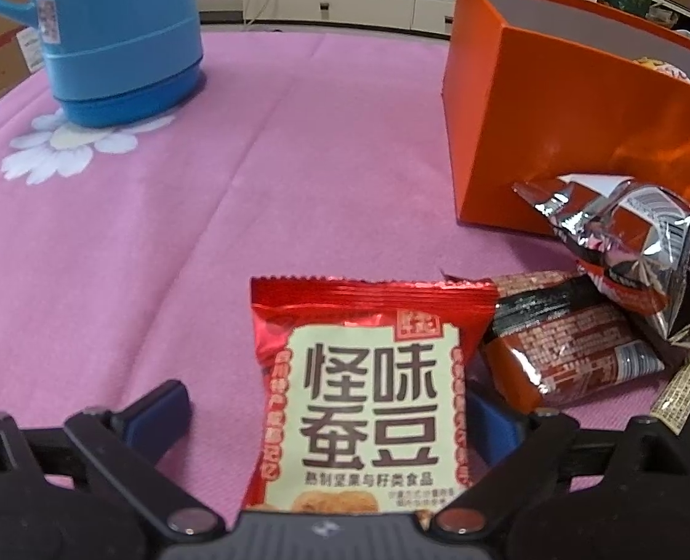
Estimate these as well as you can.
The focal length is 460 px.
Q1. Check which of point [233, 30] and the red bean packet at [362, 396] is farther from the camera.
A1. point [233, 30]

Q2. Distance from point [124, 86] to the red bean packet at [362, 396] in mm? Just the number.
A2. 262

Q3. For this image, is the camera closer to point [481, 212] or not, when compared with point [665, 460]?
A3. no

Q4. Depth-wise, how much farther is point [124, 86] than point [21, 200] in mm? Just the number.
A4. 37

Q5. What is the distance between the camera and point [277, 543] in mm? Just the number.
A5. 55

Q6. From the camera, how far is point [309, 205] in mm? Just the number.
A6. 228

